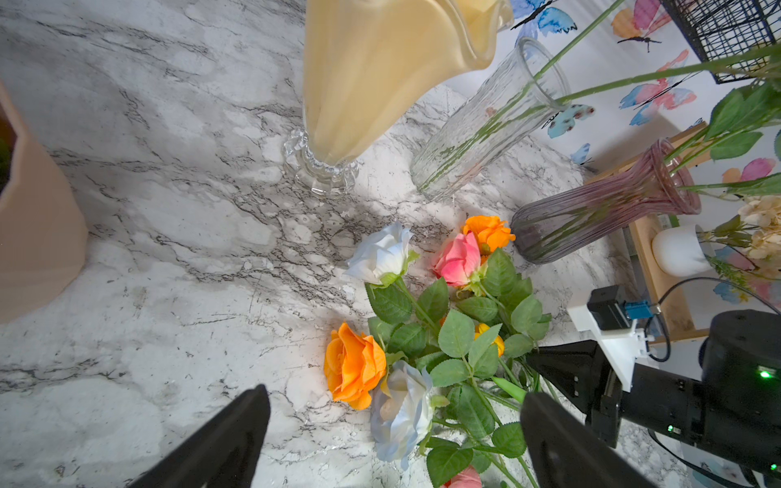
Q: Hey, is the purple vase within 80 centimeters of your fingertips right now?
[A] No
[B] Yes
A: B
